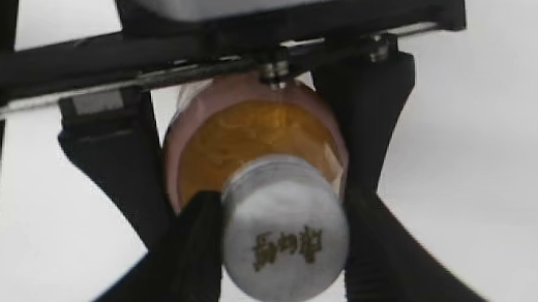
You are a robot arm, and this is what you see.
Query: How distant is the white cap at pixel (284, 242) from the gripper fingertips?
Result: 1.4 centimeters
